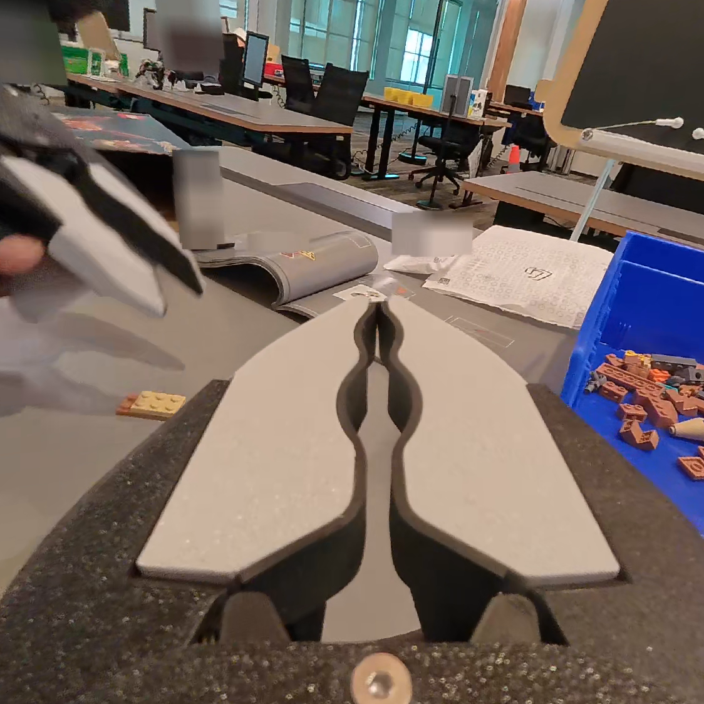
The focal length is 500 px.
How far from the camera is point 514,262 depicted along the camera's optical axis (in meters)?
0.541

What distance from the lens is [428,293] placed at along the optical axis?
499mm

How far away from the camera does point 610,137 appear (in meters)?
0.540

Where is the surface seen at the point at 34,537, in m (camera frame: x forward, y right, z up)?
(0.215, -0.127, -0.074)

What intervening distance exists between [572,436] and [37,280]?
0.252 meters

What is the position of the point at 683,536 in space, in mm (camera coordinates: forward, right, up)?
(67, 46, -25)

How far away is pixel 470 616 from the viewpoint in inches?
2.80

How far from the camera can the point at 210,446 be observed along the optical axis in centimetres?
8.3

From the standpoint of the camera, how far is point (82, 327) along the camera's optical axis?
1.172ft

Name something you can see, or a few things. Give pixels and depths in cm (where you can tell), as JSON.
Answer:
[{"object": "open booklet", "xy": [319, 265]}, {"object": "printed paper bag", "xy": [514, 277], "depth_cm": 51.6}]

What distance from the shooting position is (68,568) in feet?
0.219

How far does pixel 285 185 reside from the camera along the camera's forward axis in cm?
80.4
